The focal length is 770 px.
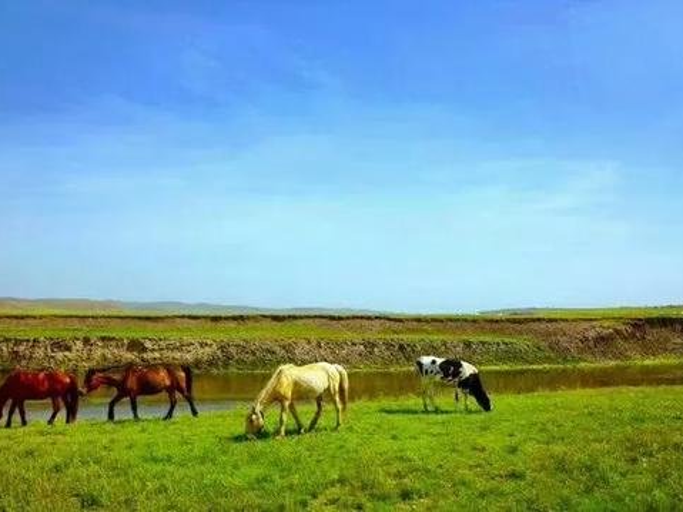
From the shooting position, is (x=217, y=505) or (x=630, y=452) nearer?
(x=217, y=505)

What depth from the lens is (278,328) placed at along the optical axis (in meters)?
65.5

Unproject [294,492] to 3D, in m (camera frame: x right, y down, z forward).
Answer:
(-0.86, 4.31, 13.92)

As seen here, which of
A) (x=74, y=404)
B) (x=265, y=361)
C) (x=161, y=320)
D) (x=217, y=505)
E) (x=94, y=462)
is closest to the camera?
(x=217, y=505)

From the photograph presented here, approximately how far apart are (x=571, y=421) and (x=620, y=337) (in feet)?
172

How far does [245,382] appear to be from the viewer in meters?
45.8

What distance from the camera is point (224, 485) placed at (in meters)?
14.2

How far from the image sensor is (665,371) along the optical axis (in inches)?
2214

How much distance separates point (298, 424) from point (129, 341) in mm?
37823

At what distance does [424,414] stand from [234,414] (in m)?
6.30

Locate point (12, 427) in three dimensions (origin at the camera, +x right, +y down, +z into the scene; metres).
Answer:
(-10.07, 5.23, 23.12)

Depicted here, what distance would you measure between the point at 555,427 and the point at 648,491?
259 inches

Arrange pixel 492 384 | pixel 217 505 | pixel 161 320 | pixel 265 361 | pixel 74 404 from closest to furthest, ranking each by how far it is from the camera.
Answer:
pixel 217 505 < pixel 74 404 < pixel 492 384 < pixel 265 361 < pixel 161 320

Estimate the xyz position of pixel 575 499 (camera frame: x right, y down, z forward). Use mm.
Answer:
(4032, 4211, 13373)

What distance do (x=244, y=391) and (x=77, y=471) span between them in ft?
84.7

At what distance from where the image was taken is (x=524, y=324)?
71023mm

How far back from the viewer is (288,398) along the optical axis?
64.8ft

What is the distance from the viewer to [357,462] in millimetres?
15964

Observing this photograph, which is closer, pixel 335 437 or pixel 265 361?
pixel 335 437

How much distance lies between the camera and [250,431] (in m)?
19.2

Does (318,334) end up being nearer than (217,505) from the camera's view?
No

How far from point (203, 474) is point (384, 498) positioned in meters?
3.76

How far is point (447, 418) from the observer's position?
2335 centimetres
